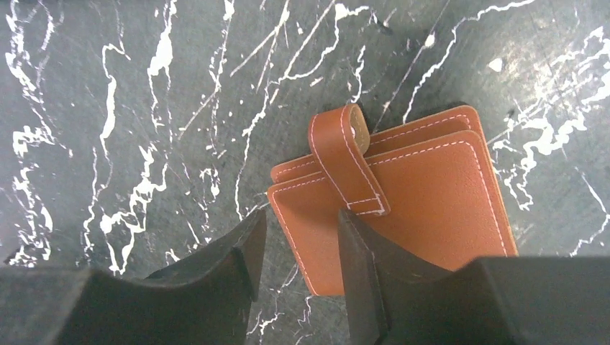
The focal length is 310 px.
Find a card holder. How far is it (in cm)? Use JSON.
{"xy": [407, 174], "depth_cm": 12.6}
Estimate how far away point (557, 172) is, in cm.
12.4
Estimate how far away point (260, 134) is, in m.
0.171
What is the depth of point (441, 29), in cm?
12.2
